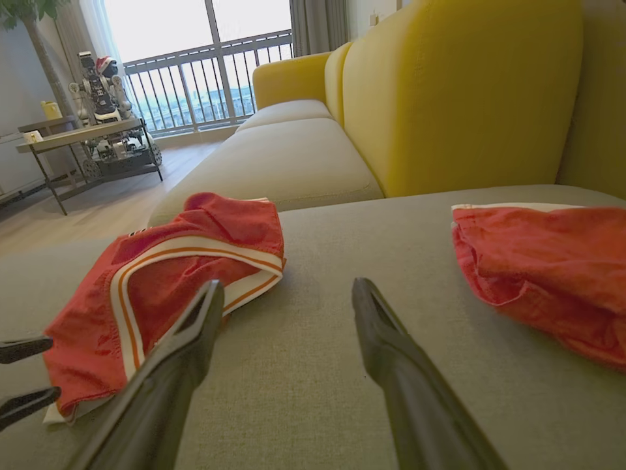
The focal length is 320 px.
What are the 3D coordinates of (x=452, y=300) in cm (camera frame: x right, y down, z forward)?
(12.0, 5.7, 28.5)

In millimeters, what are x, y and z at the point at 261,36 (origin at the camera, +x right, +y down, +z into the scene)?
(-582, -2194, 3692)

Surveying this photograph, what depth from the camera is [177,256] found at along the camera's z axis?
25.5 cm

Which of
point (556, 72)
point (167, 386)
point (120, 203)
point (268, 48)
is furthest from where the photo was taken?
point (268, 48)

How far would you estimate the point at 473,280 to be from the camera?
0.824 feet

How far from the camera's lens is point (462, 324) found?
26.2 cm

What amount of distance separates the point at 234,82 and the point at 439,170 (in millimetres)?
3844

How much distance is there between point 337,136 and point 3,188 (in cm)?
247.3

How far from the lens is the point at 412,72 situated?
0.612 metres

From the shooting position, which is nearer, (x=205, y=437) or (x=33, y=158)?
(x=205, y=437)

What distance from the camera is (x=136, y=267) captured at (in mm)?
236

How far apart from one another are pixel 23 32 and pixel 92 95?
115.2 centimetres

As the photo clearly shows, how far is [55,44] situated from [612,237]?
4414 millimetres

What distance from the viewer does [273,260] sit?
284 millimetres

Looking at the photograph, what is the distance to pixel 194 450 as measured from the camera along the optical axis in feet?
0.633

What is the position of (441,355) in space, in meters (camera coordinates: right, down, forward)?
(0.094, 0.089, 0.238)

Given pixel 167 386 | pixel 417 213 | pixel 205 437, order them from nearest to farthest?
pixel 167 386, pixel 205 437, pixel 417 213

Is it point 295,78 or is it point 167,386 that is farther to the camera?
point 295,78

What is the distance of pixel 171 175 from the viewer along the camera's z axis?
2.632 m

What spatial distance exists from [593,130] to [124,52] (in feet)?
15.251

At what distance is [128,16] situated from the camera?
3623 mm

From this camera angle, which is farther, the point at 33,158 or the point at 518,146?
the point at 33,158

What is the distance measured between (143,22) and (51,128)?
1818 millimetres
